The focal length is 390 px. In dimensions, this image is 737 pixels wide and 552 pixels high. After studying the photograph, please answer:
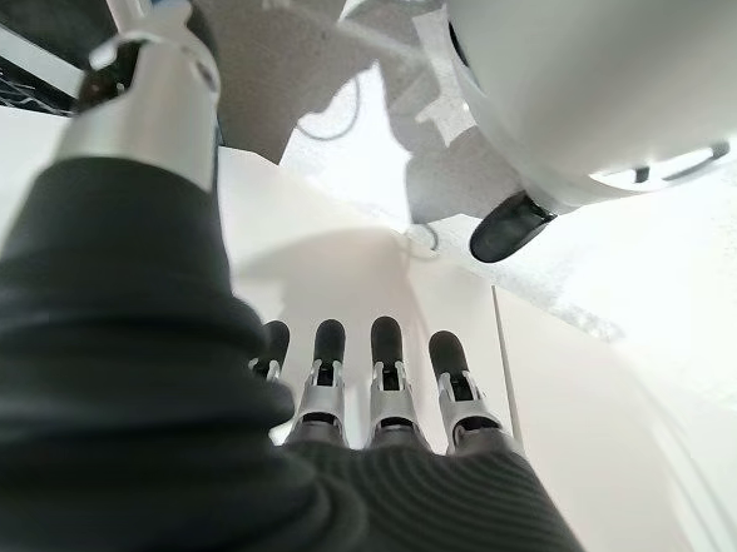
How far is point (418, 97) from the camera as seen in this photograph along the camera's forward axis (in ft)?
1.82

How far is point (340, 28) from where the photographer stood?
562 millimetres

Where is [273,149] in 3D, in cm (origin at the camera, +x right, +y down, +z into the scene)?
(-15.3, -20.5, 62.0)

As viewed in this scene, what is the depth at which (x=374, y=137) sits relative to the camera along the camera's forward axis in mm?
578

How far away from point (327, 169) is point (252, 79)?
0.19 m

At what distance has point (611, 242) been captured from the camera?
1.951 feet

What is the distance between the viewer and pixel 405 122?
1.849ft

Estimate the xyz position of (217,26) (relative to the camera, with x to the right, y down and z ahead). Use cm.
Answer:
(-23.9, -39.6, 60.3)

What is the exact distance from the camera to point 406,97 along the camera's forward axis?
558 millimetres

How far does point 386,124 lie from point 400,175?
0.253 ft

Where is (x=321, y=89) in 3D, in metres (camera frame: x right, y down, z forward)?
(-0.071, -0.284, 0.584)

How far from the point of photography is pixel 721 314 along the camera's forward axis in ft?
1.89

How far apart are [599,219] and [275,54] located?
1.765ft

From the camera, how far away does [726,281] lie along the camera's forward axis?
567 mm

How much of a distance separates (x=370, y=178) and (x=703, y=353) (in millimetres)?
514

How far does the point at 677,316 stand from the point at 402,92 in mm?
488

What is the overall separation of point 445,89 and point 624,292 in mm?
383

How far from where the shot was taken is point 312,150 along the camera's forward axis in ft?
1.99
